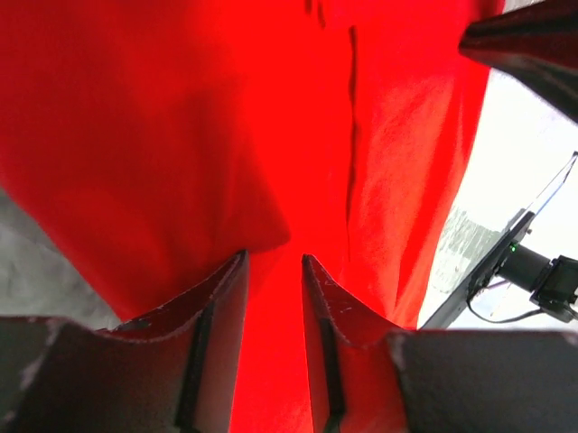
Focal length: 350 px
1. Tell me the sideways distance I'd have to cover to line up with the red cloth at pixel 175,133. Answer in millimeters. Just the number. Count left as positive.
27
